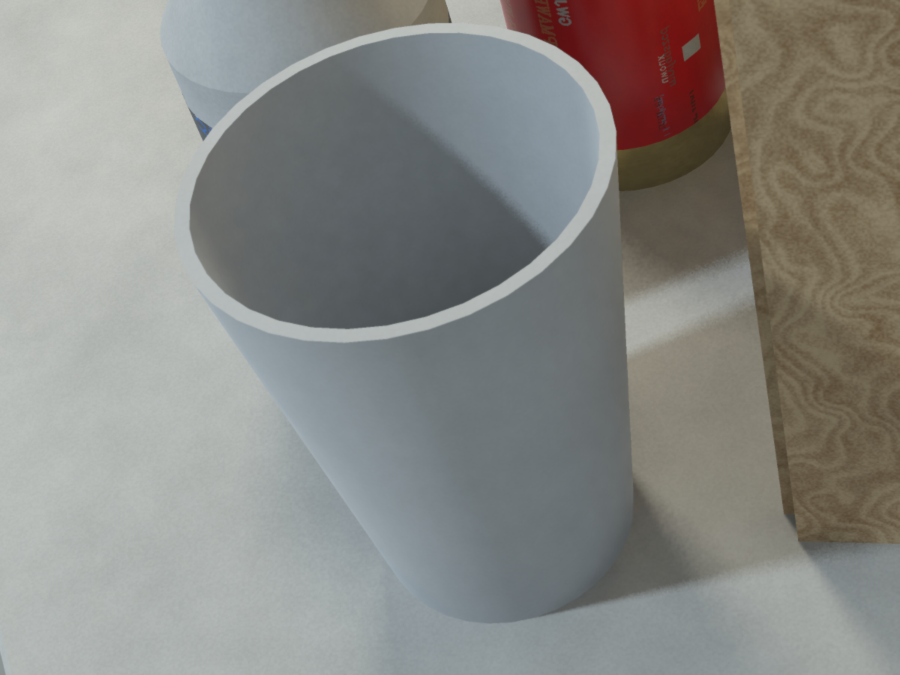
Input: For this image, determine the depth of the cup at <421, 228>. Answer in centimeters.
Output: 37.3 cm.
Input: Need the farther of point <694, 61> and point <325, 145> from the camera.
Output: Point <694, 61>.
Input: What's the depth of point <494, 280> in this frame, in centimeters?
Output: 38.1 cm.
